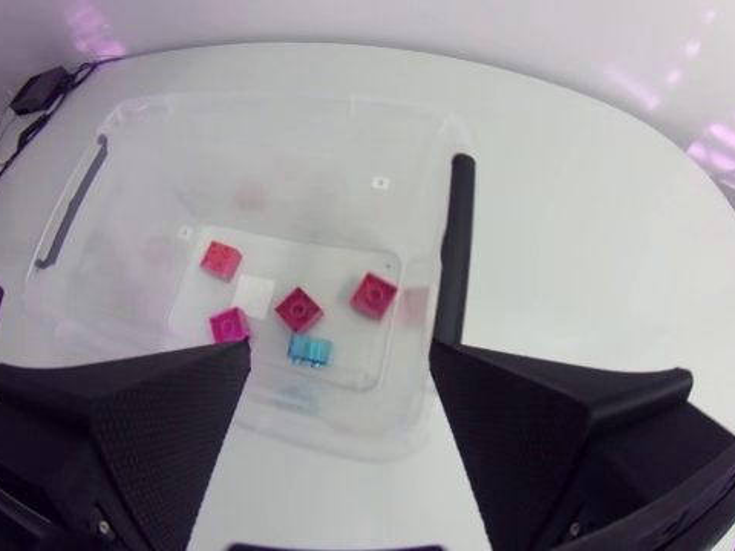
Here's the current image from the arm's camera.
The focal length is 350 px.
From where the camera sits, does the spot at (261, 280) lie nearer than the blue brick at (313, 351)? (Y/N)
N
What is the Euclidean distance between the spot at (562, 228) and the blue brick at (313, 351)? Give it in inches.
11.8
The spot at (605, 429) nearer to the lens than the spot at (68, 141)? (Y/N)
Y
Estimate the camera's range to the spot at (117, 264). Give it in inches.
14.1
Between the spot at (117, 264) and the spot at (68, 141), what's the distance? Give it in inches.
14.9
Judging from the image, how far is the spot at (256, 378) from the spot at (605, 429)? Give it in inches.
12.2
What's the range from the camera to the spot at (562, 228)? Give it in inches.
13.8
